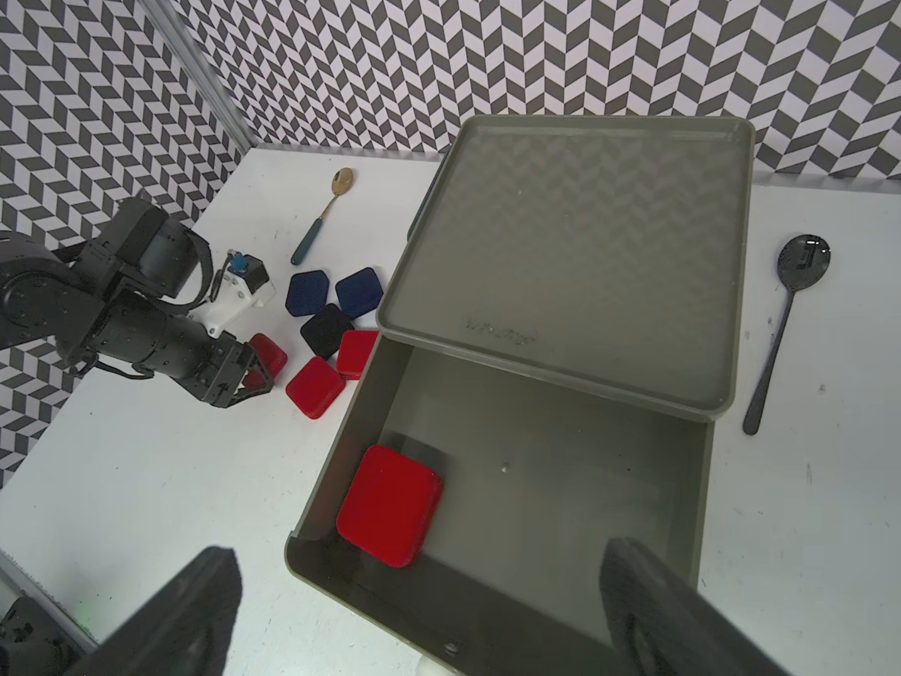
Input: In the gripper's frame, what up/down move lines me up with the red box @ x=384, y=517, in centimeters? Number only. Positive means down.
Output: 13.1
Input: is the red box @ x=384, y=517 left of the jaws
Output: Yes.
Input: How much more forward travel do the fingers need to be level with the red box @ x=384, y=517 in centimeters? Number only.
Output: 11.8
